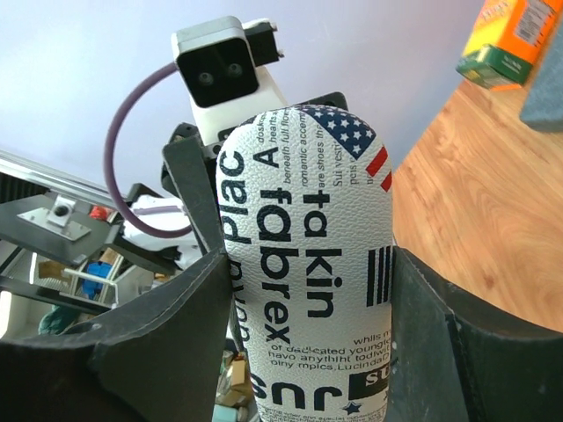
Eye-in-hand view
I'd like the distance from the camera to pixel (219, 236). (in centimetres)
Close to 19.9 centimetres.
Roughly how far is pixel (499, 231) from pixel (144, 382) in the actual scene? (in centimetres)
approx 46.7 centimetres
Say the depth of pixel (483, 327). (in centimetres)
The camera is 6.6 centimetres from pixel (483, 327).
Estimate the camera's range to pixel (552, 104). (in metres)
It's roughly 0.382 metres from the lens.
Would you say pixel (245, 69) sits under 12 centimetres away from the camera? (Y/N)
N
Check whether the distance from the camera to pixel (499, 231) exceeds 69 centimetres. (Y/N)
N
